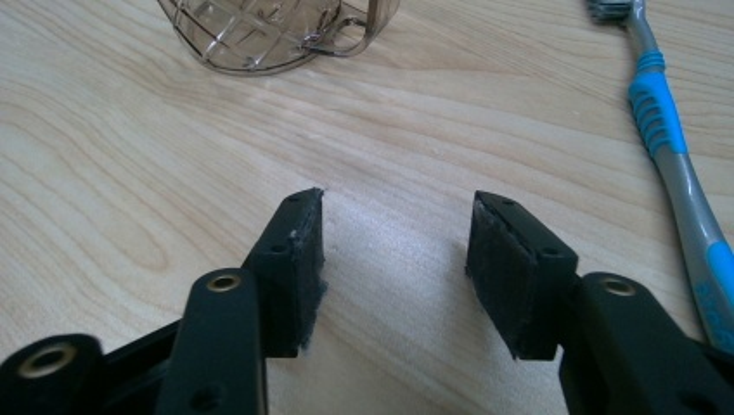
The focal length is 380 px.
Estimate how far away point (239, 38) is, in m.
0.136
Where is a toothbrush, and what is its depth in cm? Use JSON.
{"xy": [707, 251], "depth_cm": 9.9}
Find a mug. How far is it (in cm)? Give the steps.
Location: (248, 37)
Endpoints: (180, 38), (373, 38)
Span in the image = 373 - 180 = 193 px
Physical span: about 7.4 cm
Depth = focal length * physical span / span in the image = 380 * 7.4 / 193 = 14.6 cm
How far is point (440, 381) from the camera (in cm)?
9.4
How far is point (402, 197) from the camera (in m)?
0.121
